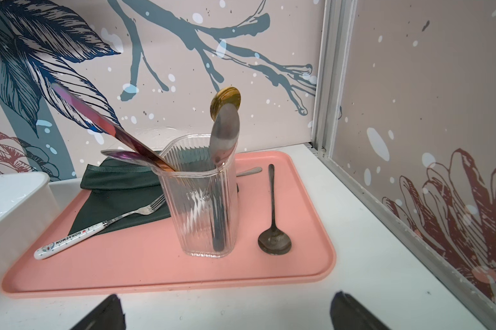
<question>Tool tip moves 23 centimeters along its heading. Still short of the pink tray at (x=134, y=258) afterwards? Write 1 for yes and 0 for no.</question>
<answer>0</answer>
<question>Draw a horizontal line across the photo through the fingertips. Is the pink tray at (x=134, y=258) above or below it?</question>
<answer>In the photo, the pink tray at (x=134, y=258) is above the fingertips.</answer>
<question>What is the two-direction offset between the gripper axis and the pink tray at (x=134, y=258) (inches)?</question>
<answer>Move the gripper 4.6 inches to the left and 4.4 inches down.</answer>
